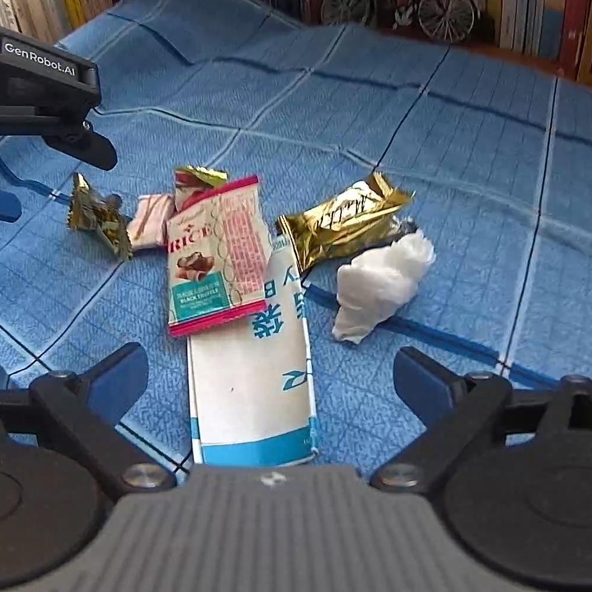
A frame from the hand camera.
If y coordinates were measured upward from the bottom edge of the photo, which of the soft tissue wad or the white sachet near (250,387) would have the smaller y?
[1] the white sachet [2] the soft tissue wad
[1]
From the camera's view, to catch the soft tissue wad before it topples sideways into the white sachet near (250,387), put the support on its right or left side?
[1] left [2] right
[1]
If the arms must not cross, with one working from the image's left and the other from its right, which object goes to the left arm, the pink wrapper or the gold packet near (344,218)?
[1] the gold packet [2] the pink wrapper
[2]
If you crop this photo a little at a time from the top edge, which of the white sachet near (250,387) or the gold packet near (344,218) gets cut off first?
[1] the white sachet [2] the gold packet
[2]
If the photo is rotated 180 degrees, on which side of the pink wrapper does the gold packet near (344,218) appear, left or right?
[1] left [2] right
[1]
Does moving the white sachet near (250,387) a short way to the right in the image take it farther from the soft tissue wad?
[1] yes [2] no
[2]
